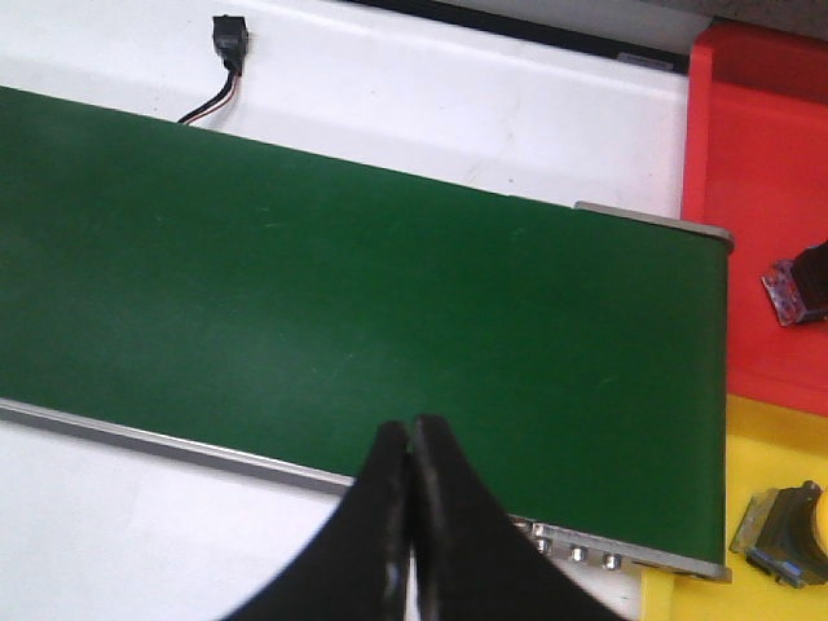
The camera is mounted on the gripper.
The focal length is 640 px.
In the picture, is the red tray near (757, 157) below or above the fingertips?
Above.
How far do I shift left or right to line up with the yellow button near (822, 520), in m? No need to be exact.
Right 0.16 metres.
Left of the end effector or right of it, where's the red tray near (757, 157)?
Right.
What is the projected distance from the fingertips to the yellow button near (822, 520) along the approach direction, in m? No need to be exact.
0.11 metres.
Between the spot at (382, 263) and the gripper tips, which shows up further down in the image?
The gripper tips.
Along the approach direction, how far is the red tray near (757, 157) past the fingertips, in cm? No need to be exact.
32 centimetres.
